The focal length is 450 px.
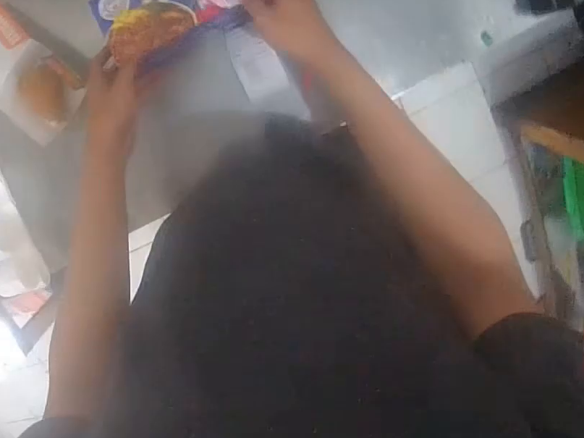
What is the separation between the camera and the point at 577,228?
1.10 m

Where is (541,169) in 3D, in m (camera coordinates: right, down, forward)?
(0.812, -0.144, 1.257)

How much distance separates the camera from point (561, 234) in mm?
1234

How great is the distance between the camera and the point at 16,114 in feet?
1.70

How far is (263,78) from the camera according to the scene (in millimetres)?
532

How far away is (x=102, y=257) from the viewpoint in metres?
0.41

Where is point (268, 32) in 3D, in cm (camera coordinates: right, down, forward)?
(-1.5, -17.9, 40.7)

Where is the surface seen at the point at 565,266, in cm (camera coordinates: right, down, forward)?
(92.0, 15.2, 126.1)

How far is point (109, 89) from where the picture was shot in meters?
0.43

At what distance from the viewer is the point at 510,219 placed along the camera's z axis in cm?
161.4

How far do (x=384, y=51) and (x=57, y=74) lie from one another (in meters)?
0.44

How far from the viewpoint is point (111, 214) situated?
42.4 centimetres

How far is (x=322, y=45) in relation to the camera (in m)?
0.40
